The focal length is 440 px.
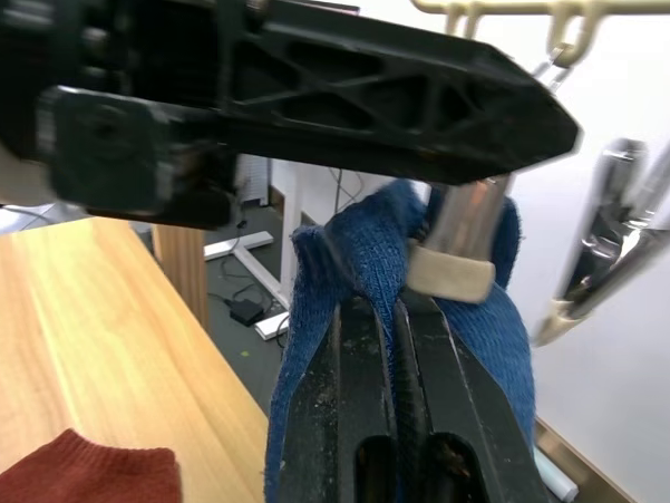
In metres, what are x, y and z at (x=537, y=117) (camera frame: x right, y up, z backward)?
(0.039, 0.026, -0.083)

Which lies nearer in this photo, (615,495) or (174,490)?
(174,490)

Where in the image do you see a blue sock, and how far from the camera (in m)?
[477, 323], 0.103 m

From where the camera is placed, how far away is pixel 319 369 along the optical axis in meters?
0.071

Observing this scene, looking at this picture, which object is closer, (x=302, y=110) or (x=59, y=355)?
(x=302, y=110)

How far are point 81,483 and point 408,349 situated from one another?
0.800 feet

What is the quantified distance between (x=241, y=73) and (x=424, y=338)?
57 mm

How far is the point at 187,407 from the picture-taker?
11.30 inches

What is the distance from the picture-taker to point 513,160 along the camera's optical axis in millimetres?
87

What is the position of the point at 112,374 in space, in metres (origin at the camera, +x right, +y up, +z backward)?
(-0.157, -0.087, -0.304)

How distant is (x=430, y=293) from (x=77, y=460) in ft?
0.800

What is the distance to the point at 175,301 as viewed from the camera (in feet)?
1.229

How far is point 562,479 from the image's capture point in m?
0.902

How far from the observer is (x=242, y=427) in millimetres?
278

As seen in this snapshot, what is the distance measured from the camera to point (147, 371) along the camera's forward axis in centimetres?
30.9

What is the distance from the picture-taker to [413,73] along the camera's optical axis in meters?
0.076

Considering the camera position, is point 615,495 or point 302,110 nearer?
point 302,110
